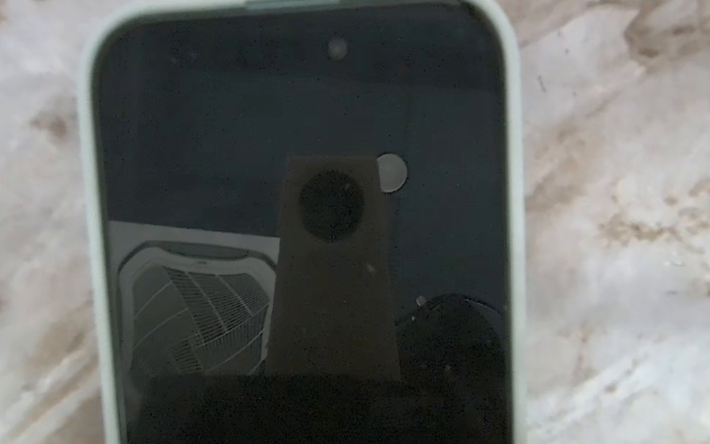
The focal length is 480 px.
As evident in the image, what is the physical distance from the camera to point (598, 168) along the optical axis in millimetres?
97

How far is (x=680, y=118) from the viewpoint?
9.8cm

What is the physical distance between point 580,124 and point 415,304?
4.7 centimetres

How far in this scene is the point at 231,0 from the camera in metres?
0.08

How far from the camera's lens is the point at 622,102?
97 millimetres

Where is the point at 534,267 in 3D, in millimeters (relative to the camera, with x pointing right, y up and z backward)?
(34, -9, -96)

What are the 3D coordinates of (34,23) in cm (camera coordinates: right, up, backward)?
(-5.9, 3.4, -8.6)

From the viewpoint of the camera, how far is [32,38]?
0.282 feet

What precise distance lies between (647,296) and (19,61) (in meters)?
0.13

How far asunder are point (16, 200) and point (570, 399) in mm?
113

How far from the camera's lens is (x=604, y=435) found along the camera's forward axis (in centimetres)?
9.9

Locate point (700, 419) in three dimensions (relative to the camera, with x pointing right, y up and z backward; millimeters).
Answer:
(69, -37, -100)

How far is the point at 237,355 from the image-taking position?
0.267ft

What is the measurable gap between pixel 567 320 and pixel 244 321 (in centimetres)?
6.2

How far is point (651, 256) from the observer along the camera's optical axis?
98mm

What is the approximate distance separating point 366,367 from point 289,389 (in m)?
0.01

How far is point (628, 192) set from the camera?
0.320 ft

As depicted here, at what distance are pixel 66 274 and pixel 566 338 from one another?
9.7 cm
